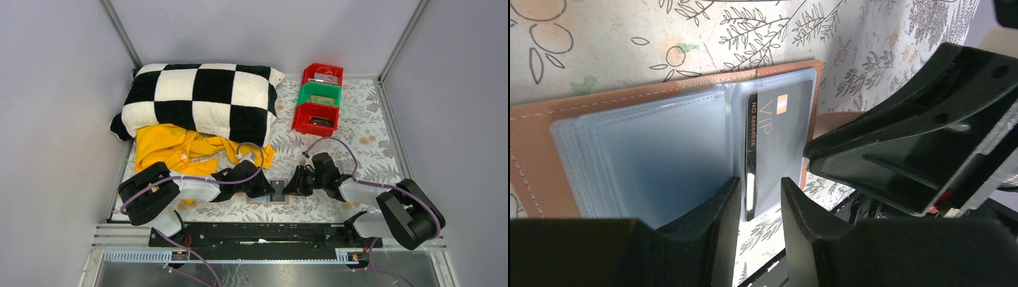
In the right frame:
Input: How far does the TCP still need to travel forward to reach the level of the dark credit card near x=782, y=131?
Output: 3.1 centimeters.
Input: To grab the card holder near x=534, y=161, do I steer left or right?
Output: Left.
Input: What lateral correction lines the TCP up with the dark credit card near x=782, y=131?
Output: Right 1.3 centimeters.
